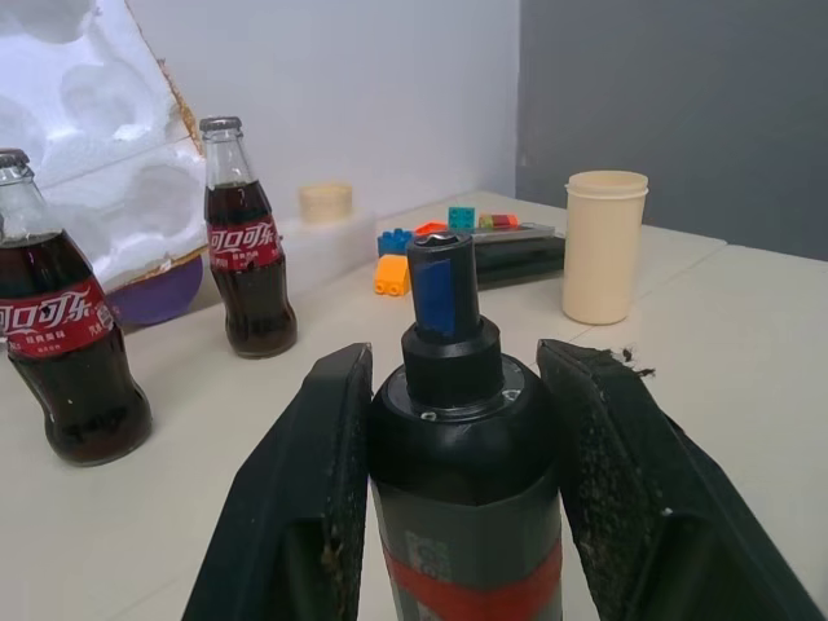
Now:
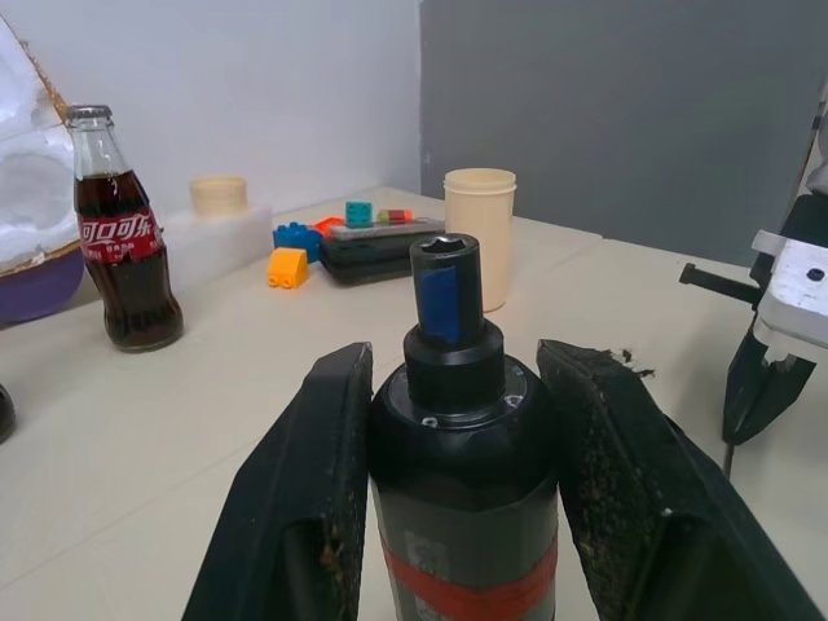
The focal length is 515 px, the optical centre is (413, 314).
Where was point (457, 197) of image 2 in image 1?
[582, 201]
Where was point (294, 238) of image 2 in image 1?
[399, 245]
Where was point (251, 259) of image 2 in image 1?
[356, 265]
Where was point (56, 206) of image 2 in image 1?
[180, 215]
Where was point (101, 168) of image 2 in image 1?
[230, 178]
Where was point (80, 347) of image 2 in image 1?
[202, 351]
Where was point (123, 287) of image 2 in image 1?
[245, 294]
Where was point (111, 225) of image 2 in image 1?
[238, 234]
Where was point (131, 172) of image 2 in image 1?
[257, 182]
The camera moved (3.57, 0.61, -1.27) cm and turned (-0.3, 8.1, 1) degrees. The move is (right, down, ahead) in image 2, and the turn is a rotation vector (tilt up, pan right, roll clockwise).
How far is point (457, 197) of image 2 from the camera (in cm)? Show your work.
Same point in image 1: (582, 201)
Lens distortion: small
Corrected for the turn = (582, 201) rotated by (0.3, -8.1, -1) degrees = (503, 200)
Disparity in x = 503 - 457 = 46 px
Pixels from centre = 503 - 413 = 90 px
Depth = (focal length * move right - pixels from centre * move ahead) / disparity = (515 * 3.57 - 90 * (-1.27)) / 46 = (1838.55 - (-114.3)) / 46 = 1952.85 / 46 = 42.5 cm
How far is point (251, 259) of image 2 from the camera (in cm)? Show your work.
Same point in image 1: (356, 265)
Lens distortion: small
Corrected for the turn = (356, 265) rotated by (0.3, -8.1, -1) degrees = (280, 263)
Disparity in x = 280 - 251 = 29 px
Pixels from centre = 280 - 413 = -133 px
Depth = (focal length * move right - pixels from centre * move ahead) / disparity = (515 * 3.57 - (-133) * (-1.27)) / 29 = (1838.55 - 168.91) / 29 = 1669.64 / 29 = 57.6 cm
